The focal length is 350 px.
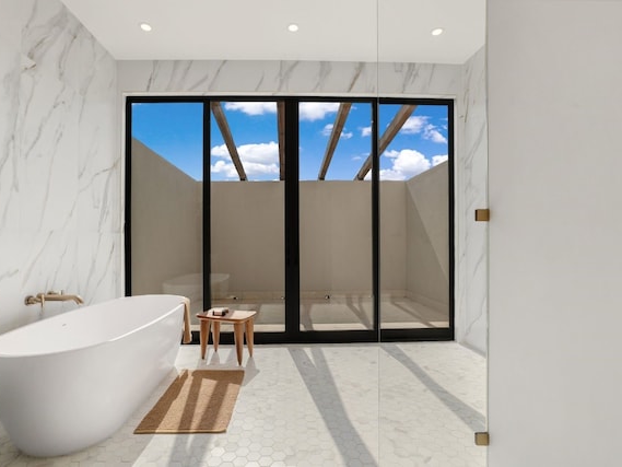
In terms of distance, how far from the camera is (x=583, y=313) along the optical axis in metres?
0.83

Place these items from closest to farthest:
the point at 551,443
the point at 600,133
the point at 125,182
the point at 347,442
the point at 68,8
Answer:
the point at 600,133 < the point at 551,443 < the point at 347,442 < the point at 68,8 < the point at 125,182

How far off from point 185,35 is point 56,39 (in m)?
1.04

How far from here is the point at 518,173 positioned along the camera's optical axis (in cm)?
105

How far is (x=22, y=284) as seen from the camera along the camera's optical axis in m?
2.39

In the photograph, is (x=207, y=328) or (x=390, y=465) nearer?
(x=390, y=465)

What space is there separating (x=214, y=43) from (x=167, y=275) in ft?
7.91

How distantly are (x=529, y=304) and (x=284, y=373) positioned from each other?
2355mm

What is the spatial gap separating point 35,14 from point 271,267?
2.87 meters

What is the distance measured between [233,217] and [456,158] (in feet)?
9.71

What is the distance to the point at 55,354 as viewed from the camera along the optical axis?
1.63 m

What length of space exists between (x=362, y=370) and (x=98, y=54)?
3.82 meters

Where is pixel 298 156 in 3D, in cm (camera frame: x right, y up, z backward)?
(-14, 84, -387)

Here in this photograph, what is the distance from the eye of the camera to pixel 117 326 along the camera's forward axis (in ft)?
9.74

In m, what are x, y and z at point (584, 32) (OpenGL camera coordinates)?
(0.62, 0.46, -0.82)

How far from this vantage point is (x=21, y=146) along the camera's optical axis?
2.37 m

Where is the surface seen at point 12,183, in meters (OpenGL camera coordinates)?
(-2.01, 0.34, -2.29)

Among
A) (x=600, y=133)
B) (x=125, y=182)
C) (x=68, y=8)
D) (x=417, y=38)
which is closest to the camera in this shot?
(x=600, y=133)

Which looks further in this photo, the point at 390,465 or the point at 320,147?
the point at 320,147

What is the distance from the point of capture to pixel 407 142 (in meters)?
1.43

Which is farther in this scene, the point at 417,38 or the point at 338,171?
the point at 338,171

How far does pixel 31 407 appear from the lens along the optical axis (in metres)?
1.65

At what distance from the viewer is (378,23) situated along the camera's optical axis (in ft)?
5.68
